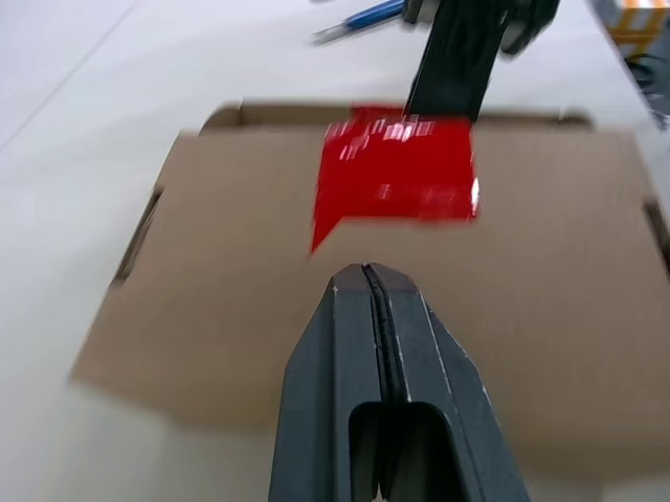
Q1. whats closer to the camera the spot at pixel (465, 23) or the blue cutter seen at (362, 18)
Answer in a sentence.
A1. Pretty sure it's the spot at pixel (465, 23).

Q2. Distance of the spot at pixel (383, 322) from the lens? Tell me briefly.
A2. Maybe 67 mm.

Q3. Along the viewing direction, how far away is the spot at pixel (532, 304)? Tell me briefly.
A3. Looks like 98 mm.

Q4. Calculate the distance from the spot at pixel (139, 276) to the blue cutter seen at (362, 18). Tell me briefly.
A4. ~264 mm

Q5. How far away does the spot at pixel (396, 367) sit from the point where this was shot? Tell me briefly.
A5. Estimated at 61 mm.

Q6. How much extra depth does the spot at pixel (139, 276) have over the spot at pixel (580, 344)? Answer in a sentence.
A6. The gap is 20 mm.

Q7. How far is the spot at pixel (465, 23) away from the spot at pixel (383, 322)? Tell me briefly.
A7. Close to 130 mm.

